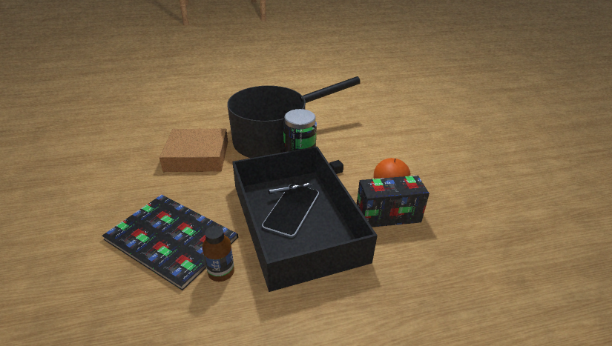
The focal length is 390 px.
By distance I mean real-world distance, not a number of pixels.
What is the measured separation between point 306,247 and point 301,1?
1.910 meters

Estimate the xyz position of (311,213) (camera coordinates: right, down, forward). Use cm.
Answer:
(1.1, 8.6, 82.7)

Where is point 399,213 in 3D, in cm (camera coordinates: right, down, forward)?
(19.1, 8.3, 78.7)

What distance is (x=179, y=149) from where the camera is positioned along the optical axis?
0.939 m

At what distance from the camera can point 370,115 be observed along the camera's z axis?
1.184m

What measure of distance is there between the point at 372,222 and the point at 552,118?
783mm

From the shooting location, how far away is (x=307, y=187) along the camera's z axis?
87.9cm

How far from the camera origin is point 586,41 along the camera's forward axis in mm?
1780

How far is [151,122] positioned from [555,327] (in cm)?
106.6

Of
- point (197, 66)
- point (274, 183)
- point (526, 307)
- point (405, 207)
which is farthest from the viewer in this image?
point (197, 66)

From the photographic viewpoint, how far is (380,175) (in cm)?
85.1

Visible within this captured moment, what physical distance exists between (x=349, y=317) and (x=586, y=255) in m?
0.493

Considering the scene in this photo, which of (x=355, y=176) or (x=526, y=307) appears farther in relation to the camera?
(x=355, y=176)

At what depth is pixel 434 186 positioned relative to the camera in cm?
91.2

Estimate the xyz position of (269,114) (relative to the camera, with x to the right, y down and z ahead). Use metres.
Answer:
(-0.105, -0.170, 1.120)

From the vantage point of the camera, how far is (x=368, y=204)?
2.486ft

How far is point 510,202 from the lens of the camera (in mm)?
871

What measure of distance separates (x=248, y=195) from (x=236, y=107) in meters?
0.293

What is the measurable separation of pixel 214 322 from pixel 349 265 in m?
0.251

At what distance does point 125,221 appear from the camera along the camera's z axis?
2.573ft

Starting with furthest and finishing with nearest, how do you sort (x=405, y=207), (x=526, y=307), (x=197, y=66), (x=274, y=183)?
(x=197, y=66), (x=274, y=183), (x=405, y=207), (x=526, y=307)

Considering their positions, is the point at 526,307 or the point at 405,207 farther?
the point at 405,207

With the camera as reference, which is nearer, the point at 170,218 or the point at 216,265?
the point at 216,265
